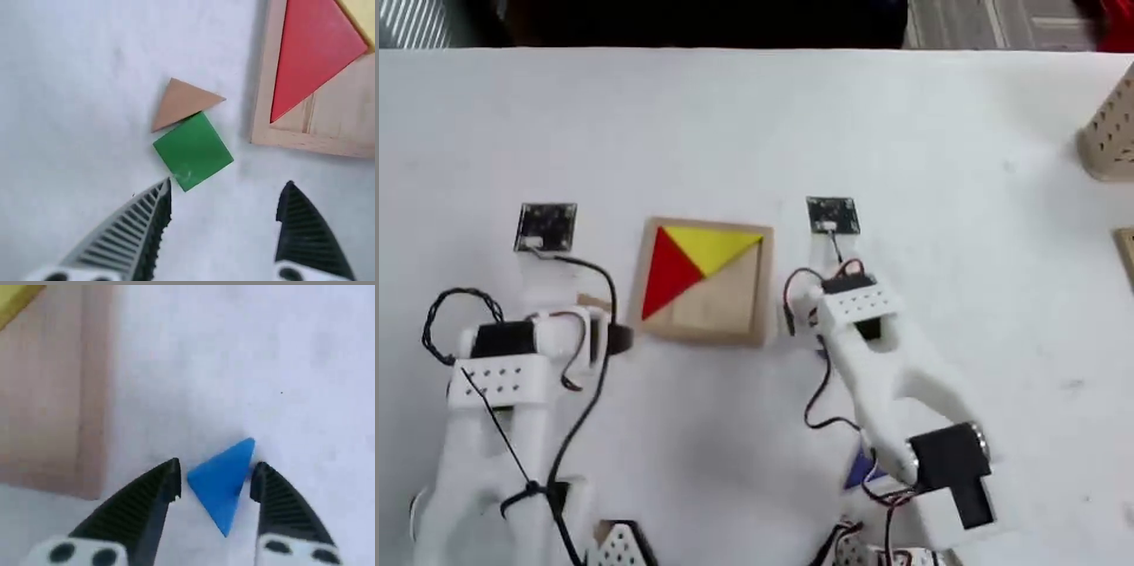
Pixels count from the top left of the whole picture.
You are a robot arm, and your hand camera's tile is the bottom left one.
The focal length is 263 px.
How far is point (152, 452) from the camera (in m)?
0.12
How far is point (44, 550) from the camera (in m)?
0.07
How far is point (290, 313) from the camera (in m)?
0.10
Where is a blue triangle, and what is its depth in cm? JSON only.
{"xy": [222, 481], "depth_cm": 11.4}
